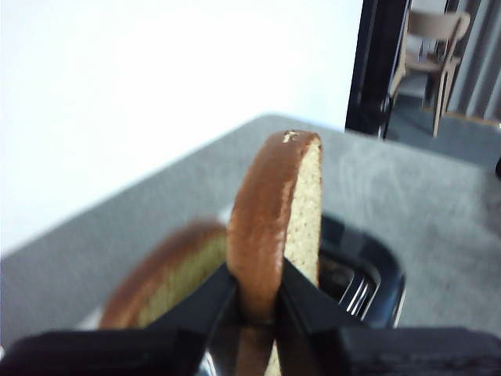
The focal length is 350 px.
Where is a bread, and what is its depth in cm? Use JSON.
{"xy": [277, 209], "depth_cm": 9.8}
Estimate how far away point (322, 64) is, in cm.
125.1
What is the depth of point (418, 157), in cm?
79.2
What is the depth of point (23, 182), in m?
0.524
